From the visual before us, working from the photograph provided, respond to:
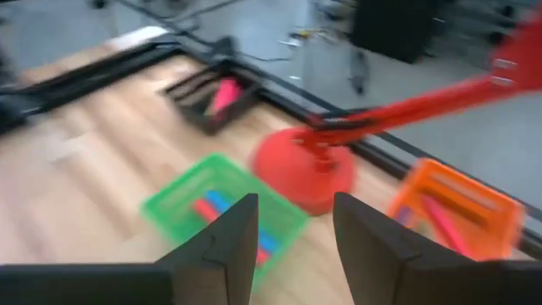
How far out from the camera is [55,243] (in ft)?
1.127

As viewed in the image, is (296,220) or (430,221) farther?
(430,221)

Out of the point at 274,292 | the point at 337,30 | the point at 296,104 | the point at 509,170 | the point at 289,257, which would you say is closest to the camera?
the point at 274,292

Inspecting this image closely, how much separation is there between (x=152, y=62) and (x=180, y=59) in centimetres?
6.1

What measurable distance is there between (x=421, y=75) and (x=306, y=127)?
2277 mm

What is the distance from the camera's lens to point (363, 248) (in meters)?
0.078

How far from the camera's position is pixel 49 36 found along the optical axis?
7.269 feet

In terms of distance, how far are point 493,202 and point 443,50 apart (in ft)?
8.766

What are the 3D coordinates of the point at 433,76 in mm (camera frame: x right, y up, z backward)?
(1273, 599, -2226)

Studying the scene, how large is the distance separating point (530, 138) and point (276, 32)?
2.177m

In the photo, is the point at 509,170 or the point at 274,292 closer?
the point at 274,292

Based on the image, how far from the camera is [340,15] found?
9.222 ft

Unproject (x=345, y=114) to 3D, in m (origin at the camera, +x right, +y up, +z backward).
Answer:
(0.084, 0.043, -0.324)

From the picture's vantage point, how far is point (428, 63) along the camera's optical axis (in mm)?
2364

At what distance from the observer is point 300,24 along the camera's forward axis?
2.940 meters

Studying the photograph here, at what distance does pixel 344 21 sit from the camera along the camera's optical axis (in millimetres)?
2747

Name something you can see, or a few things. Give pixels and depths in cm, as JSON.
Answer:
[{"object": "green bin", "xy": [181, 206], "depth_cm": 35.7}, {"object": "black bin", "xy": [211, 96], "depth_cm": 53.5}]

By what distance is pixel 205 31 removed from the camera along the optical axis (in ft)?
9.324
